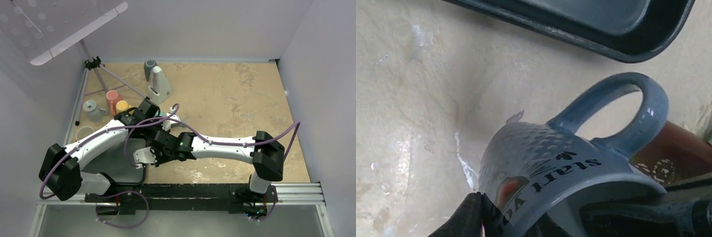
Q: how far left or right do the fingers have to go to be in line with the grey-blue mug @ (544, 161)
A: right by 15 mm
